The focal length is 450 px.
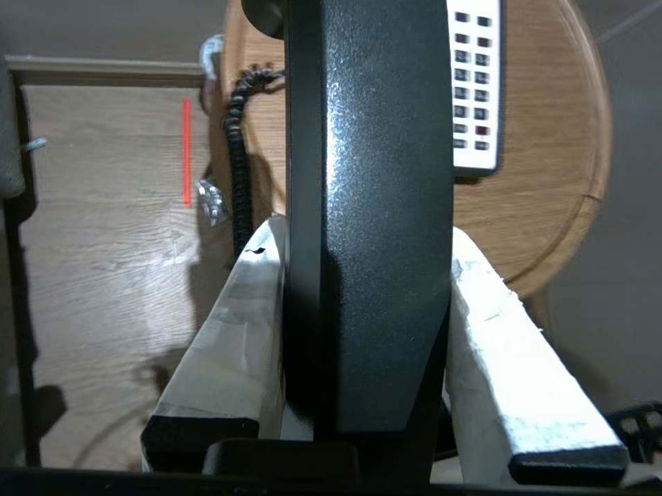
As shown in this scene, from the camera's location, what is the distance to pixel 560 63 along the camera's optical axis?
18.98 inches

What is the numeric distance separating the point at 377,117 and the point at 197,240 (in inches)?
34.25

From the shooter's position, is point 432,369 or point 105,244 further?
point 105,244

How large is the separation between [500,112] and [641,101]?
26.99 inches

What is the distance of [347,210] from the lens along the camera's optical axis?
0.083m

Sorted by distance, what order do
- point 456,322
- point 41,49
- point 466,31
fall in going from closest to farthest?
1. point 456,322
2. point 466,31
3. point 41,49

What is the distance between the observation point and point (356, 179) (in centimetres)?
8.4

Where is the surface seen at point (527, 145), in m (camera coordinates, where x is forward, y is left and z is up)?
(0.452, -0.195, 0.102)

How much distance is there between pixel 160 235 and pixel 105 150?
0.200 meters

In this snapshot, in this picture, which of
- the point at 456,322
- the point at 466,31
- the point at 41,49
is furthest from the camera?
the point at 41,49

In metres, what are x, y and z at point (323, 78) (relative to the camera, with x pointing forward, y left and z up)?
(0.084, 0.001, 0.032)

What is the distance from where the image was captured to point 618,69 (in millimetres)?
928

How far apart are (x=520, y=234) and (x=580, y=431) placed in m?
0.398

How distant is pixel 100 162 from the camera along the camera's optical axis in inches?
34.17

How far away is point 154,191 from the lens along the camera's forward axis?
89.4 cm

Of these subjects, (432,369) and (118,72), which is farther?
(118,72)

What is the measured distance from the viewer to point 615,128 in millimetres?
942

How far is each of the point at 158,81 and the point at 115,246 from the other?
34.6cm

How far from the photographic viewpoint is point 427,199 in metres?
0.088

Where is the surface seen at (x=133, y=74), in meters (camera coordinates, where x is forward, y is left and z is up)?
(0.863, 0.386, 0.340)

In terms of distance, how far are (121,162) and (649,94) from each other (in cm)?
103.8

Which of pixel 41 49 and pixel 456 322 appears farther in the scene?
pixel 41 49

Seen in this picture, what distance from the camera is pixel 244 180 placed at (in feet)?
1.172
